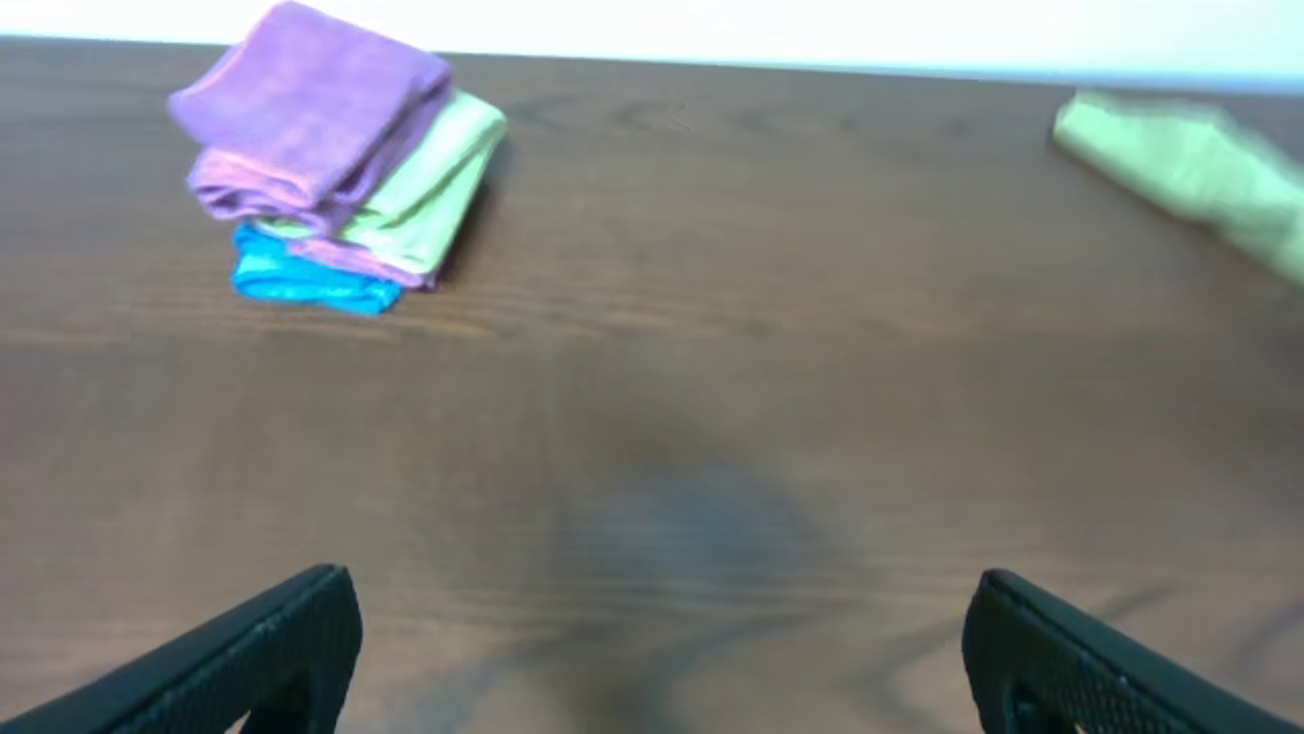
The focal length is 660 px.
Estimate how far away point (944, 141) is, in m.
0.59
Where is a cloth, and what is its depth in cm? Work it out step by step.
Position in the image: (274, 276)
Edge pixels: (238, 256), (380, 313)
Size in the image = sqrt((380 - 238)^2 + (313 - 256)^2) = 153 px
True size: about 9.4 cm
Depth = focal length * true size / size in the image = 660 * 9.4 / 153 = 40.5 cm
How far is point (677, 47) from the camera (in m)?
0.64
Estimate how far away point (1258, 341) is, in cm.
46.8
